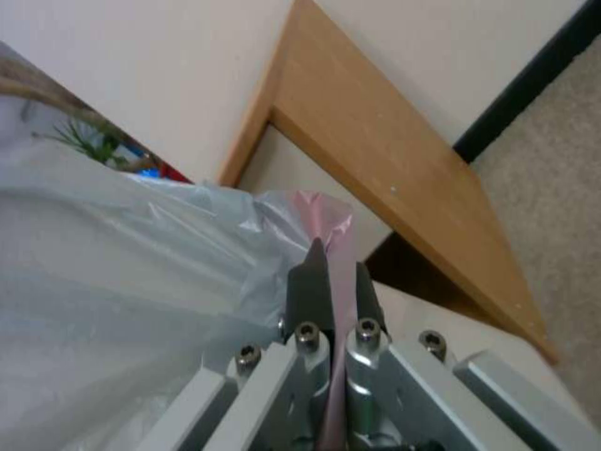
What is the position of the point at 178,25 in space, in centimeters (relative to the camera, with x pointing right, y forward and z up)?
(-23.1, 57.3, 28.6)

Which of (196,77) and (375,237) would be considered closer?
(375,237)

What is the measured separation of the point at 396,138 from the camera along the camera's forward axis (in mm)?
417

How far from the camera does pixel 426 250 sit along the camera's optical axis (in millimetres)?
318

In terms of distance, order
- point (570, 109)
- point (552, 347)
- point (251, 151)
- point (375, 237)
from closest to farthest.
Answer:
point (251, 151) → point (375, 237) → point (552, 347) → point (570, 109)

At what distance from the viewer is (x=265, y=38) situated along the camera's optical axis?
1.876 ft

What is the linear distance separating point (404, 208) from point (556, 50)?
49.6 centimetres

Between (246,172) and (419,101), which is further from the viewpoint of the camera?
(419,101)

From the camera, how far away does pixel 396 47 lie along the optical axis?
1.877 ft

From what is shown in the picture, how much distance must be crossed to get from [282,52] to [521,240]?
0.462m

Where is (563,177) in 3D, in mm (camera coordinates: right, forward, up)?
(428, 493, 61)

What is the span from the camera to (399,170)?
0.363 meters

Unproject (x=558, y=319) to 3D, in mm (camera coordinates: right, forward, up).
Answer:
(358, 419, -95)

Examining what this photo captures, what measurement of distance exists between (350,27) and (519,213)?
39.2 cm

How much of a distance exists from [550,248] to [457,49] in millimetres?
307

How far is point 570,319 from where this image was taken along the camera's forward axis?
407 millimetres

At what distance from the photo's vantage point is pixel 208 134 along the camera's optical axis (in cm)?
67.7

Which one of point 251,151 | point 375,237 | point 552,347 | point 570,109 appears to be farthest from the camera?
point 570,109

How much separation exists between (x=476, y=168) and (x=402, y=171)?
1.264ft

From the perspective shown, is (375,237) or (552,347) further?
(552,347)

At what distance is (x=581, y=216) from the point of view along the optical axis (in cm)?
44.7

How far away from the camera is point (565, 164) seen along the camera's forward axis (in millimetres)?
499

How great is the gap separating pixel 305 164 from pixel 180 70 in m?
0.457
